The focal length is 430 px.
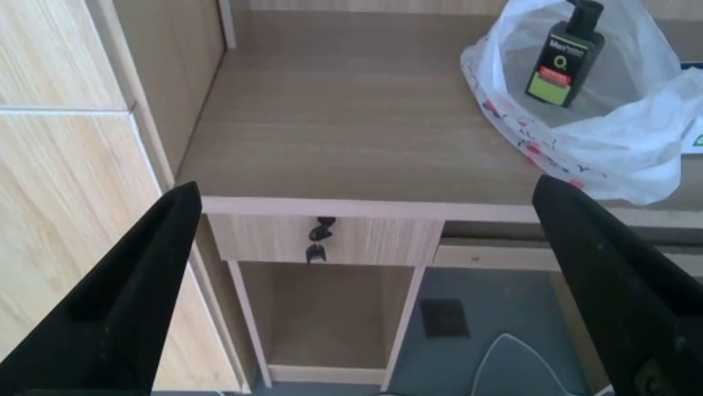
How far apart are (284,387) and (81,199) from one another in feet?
2.31

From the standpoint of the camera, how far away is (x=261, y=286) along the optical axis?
0.80 metres

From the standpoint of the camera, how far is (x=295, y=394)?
0.98 m

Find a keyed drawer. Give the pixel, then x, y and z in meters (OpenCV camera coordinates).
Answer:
(319, 235), at (-0.039, 0.047, 0.508)

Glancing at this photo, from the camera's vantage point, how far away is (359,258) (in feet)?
1.88

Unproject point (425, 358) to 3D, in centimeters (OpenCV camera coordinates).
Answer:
(18.0, 39.9, 105.1)

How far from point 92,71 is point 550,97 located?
554 millimetres

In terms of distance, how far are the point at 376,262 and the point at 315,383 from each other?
559 mm

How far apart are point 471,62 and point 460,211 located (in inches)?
9.57

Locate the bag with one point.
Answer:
(614, 113)

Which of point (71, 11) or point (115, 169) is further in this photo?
point (115, 169)

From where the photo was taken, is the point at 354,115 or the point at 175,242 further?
the point at 354,115

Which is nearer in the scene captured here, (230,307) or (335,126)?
(335,126)

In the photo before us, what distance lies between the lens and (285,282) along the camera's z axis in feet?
3.35

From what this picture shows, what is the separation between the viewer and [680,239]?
567 millimetres

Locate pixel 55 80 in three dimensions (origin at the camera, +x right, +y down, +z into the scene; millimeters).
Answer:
(-258, -103, 359)

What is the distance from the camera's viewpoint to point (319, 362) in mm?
919

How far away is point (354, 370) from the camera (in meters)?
0.92

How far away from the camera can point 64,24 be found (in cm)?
32.5
